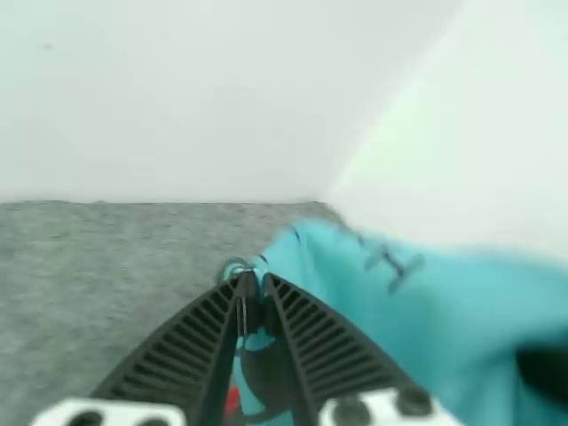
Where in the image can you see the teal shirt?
(426, 303)

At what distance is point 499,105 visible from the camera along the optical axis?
459mm

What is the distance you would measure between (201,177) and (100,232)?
0.124m

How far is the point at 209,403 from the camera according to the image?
0.272ft

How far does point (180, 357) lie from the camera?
3.53 inches

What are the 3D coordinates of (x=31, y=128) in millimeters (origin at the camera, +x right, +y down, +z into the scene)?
(-183, -63, 293)

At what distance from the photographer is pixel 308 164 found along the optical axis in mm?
535

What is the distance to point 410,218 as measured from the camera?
1.778ft

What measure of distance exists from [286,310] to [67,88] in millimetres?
261

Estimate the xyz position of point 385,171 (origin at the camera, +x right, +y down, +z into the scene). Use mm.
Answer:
(145, -60, 563)

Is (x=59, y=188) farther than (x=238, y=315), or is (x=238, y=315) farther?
(x=59, y=188)

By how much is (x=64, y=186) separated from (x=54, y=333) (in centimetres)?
13.4

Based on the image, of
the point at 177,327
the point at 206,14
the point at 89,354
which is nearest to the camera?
the point at 177,327

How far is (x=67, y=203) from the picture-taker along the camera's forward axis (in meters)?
0.346

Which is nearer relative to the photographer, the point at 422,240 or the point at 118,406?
the point at 118,406

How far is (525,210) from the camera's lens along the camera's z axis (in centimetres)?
44.8

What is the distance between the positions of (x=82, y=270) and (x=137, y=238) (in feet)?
0.207

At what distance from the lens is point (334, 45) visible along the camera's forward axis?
409mm
